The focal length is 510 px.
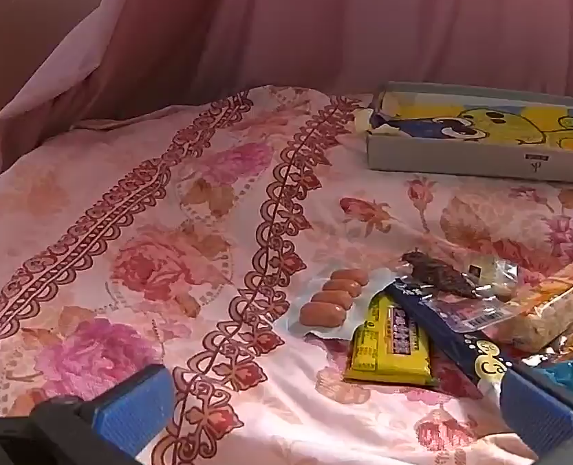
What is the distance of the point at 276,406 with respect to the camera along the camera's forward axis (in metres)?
0.274

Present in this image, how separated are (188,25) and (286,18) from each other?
0.156 m

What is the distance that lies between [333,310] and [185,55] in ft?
1.918

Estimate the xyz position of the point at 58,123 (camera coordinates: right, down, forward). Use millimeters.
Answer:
(-331, -157, 671)

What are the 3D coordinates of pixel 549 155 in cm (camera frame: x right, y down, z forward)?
(25.2, -7.6, 44.1)

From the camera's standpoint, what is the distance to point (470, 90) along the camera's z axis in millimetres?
666

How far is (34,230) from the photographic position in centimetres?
44.1

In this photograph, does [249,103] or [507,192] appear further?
[249,103]

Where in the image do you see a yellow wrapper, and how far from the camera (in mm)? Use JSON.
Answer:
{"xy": [393, 343], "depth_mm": 333}

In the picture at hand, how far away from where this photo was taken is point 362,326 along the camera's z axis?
0.347 m

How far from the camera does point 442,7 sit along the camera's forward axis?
72.9 centimetres

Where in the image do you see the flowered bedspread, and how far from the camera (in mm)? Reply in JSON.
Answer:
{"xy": [93, 251], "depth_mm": 420}

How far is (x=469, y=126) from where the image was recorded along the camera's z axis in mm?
609

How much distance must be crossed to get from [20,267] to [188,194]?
0.185m

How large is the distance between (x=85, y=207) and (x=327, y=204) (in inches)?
9.52

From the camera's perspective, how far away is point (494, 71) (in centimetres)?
77.1

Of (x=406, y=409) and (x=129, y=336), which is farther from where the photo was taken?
(x=129, y=336)

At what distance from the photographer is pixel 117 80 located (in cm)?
71.0

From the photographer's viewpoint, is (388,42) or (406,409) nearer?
(406,409)
